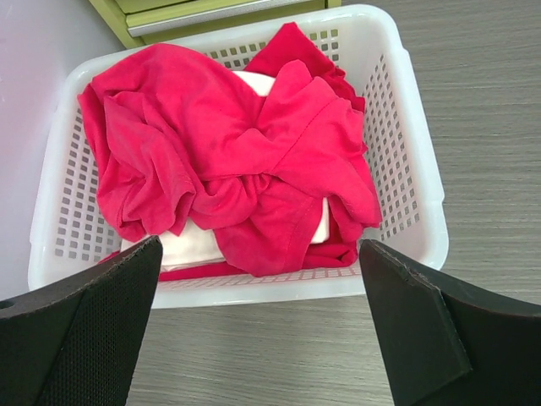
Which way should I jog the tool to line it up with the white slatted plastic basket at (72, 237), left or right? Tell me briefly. Left, I think.
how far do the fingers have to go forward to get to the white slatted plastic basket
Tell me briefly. Something like 10.4 cm.
